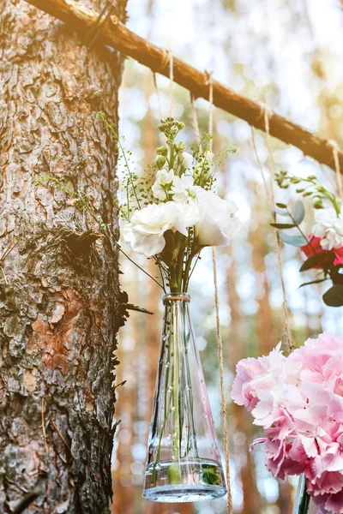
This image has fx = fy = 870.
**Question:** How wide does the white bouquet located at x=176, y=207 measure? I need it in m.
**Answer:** About 0.113 metres, judging by the image.

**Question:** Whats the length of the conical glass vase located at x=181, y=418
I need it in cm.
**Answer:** Somewhere around 19.6 centimetres.

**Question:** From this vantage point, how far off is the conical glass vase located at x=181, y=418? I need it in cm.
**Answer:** Depth: 82.1 centimetres.

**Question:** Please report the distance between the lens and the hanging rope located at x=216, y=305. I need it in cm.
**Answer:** Looks like 96.6 centimetres.

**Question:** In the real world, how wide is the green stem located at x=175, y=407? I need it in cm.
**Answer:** I'd put it at 0.5 centimetres.

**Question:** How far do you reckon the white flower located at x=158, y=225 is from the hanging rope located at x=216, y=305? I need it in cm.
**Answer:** They're about 16.5 centimetres apart.

